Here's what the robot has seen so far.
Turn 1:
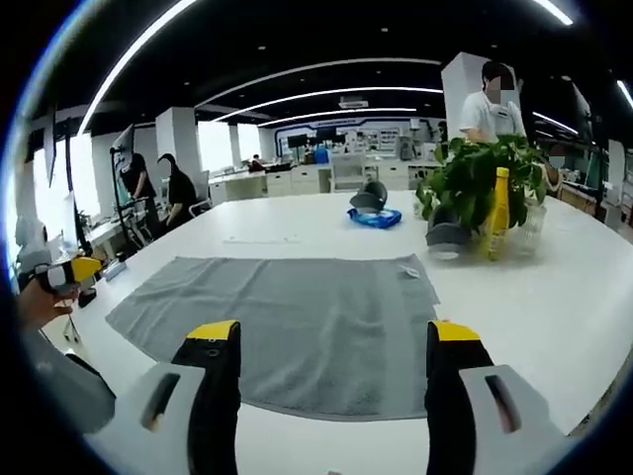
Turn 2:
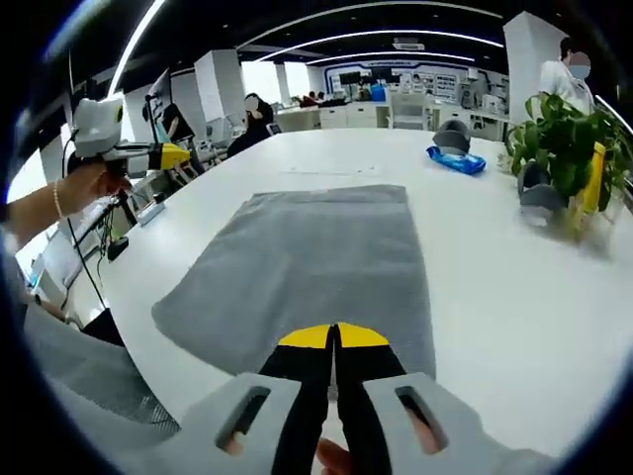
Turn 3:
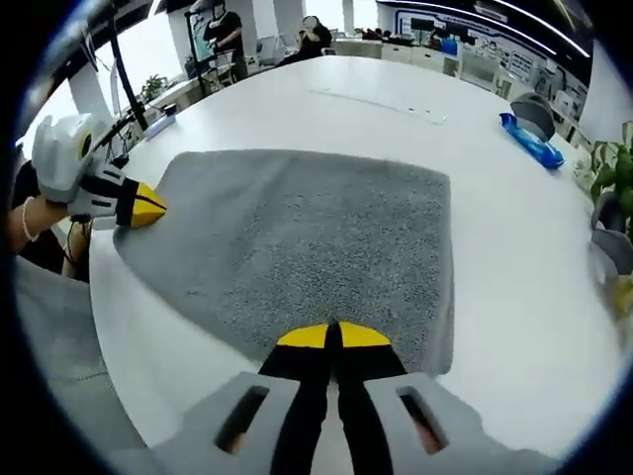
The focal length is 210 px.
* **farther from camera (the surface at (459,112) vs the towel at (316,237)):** the surface at (459,112)
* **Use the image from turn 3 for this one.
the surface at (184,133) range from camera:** 0.35 m
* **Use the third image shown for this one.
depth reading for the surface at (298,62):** 0.73 m
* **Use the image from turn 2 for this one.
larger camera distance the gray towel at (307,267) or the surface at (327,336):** the gray towel at (307,267)
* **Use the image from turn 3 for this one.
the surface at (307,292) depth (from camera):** 0.13 m
